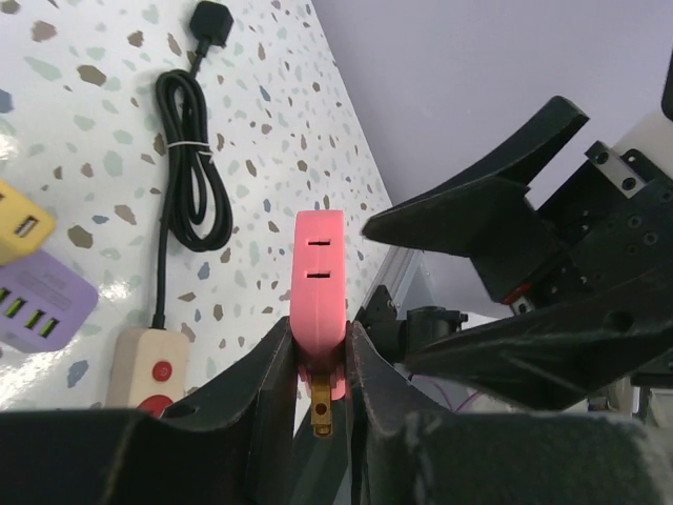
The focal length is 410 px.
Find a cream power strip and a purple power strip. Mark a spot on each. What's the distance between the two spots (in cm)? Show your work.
Cream power strip: at (150, 357), depth ≈ 30.4 cm
Purple power strip: at (47, 302), depth ≈ 25.0 cm
Difference across the image ≈ 6.1 cm
Depth difference = 30.4 − 25.0 = 5.4 cm
Straight-line distance = √(difference across the image² + depth difference²) = √(6.1² + 5.4²) = 8.1 cm
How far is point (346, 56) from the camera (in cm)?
67.1
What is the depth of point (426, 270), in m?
0.87
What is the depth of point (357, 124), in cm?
69.2
